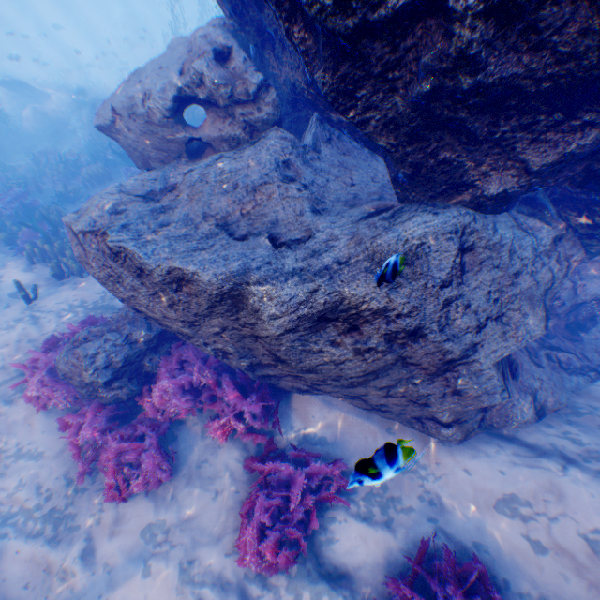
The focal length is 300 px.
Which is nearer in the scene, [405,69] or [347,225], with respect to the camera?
[405,69]

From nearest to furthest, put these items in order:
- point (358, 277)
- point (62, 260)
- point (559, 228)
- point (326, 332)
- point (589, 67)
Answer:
point (589, 67)
point (358, 277)
point (326, 332)
point (559, 228)
point (62, 260)

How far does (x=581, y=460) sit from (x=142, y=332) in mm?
7490

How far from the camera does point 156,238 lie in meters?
4.33

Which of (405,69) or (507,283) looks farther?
(507,283)

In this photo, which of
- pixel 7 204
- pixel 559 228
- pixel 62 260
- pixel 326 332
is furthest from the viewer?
pixel 7 204

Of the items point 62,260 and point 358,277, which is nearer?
point 358,277

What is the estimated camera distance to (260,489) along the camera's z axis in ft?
15.1

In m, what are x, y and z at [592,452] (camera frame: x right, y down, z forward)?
(4.45, 2.31, 4.55)

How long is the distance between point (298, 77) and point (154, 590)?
7912mm

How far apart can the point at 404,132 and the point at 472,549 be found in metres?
5.37

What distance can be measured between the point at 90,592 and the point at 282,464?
3.22 meters

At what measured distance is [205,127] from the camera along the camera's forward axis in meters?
5.52

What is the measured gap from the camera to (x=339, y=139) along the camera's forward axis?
5598 mm

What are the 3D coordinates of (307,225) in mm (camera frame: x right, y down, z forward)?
(102, -1077, 4336)

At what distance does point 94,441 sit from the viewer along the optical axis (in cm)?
558

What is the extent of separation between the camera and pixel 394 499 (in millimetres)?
4781

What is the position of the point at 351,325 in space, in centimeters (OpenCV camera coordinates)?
(69, 35, 403)

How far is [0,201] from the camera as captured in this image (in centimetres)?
1057

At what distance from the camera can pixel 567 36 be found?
228 cm

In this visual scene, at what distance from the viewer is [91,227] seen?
4.66 metres

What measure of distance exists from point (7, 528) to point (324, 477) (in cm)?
529

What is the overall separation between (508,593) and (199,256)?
5686 millimetres
